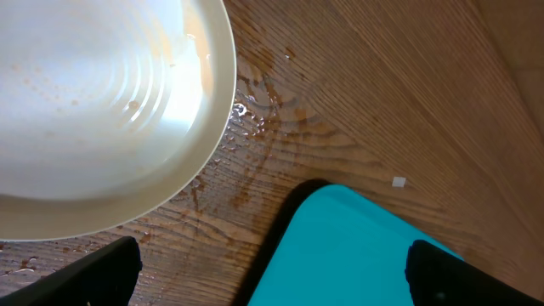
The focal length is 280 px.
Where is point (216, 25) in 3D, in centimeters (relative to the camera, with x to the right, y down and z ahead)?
(-3.7, -8.3, 17.9)

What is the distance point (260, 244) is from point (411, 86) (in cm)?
24.9

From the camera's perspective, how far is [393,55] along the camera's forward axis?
0.977 feet

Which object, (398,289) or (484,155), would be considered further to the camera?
(484,155)

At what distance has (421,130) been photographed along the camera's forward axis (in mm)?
350

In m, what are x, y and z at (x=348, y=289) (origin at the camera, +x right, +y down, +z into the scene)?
(0.090, 0.163, 0.330)

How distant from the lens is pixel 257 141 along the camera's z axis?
23.2cm

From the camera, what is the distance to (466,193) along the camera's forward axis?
1.470ft

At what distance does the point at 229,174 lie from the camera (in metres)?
0.224

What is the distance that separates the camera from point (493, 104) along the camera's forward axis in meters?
0.439

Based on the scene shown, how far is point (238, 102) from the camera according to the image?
0.711 ft

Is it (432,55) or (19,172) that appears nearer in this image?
(19,172)

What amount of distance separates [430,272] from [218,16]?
0.174 metres

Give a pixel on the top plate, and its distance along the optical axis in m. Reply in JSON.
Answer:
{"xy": [93, 101], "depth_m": 0.166}

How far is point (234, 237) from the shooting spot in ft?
0.776

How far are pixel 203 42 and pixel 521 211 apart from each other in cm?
75.0

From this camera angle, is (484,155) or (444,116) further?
(484,155)

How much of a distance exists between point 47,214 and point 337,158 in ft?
0.766
